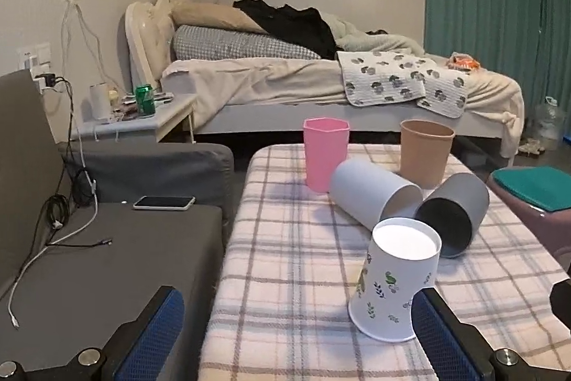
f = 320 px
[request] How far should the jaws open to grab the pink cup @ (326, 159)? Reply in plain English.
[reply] The pink cup @ (326, 159) has a width of 0.06m.
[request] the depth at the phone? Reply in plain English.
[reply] The camera's distance to the phone comes out to 0.82m.
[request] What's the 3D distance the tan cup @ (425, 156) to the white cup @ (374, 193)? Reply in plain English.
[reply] The direct distance between the tan cup @ (425, 156) and the white cup @ (374, 193) works out to 0.17m.
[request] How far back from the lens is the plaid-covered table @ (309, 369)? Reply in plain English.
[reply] From where the picture was taken, the plaid-covered table is about 0.22m away.
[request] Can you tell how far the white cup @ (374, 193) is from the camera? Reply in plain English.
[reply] The white cup @ (374, 193) appears at a camera distance of 0.34m.
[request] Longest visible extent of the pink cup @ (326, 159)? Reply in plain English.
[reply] Measured along its longest side, the pink cup @ (326, 159) is about 0.11m.
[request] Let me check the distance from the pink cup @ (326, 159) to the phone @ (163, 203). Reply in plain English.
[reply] The distance from the pink cup @ (326, 159) to the phone is 0.55m.
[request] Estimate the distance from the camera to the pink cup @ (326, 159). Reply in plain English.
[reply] The camera sees the pink cup @ (326, 159) at a depth of 0.43m.
